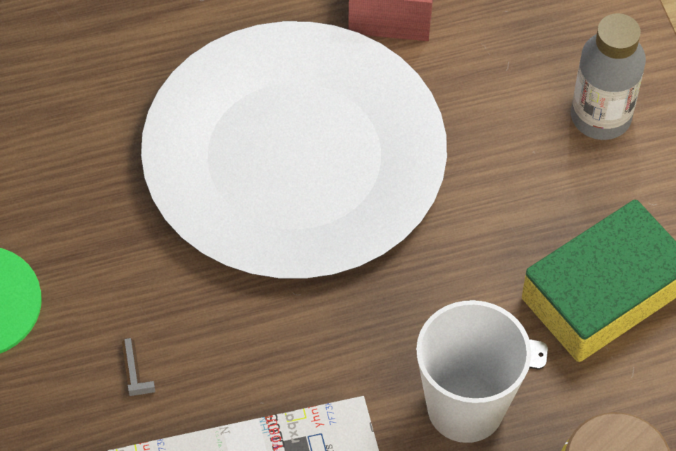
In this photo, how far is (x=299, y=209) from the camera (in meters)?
1.526

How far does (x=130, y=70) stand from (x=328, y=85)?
0.491 ft

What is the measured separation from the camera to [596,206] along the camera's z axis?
1.536 m

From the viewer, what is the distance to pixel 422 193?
152.2 centimetres

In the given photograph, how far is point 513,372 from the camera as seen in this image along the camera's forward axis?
4.633 ft

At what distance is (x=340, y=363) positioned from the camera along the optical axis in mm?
1468

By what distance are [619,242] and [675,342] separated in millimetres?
81

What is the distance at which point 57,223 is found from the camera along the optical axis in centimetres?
152.3

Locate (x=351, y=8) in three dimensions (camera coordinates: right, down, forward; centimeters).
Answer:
(1.0, -16.2, 158.4)

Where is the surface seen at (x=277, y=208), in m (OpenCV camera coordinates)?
(-0.044, -0.012, 1.527)

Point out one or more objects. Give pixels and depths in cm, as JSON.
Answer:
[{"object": "bottle", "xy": [608, 79], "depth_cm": 150.1}, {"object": "hex key", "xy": [134, 371], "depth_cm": 145.5}]

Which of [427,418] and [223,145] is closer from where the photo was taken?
[427,418]

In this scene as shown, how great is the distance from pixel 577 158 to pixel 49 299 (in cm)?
39.8

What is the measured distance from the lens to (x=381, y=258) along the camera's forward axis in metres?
1.511

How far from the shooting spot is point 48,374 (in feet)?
4.794

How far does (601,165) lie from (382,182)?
16.2 cm

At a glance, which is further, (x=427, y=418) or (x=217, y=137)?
(x=217, y=137)
